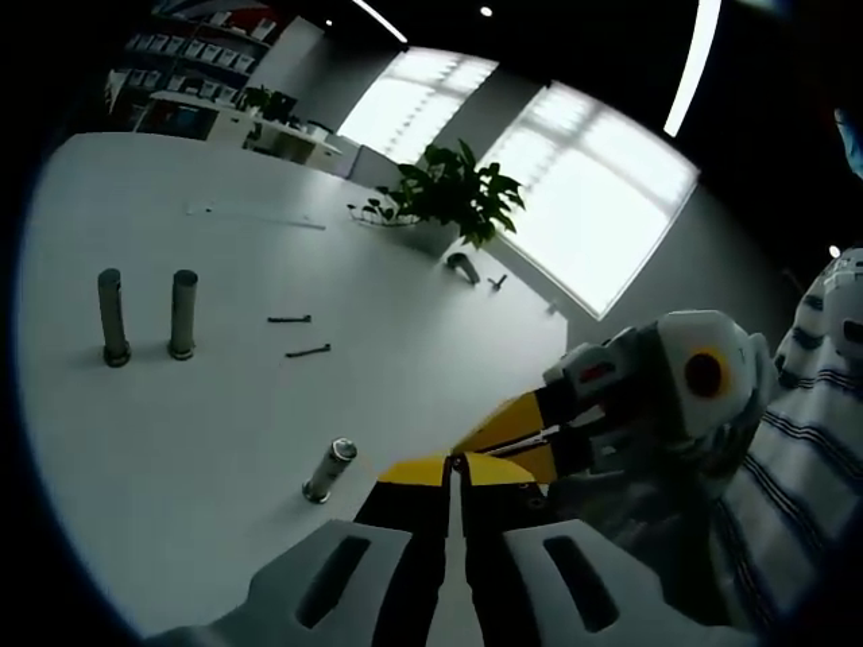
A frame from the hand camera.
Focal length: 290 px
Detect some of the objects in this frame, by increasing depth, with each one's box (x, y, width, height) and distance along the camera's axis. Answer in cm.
- dark metal cylinder: [302, 438, 55, 66], 12.1 cm
- green potted plant: [348, 140, 177, 117], 78.0 cm

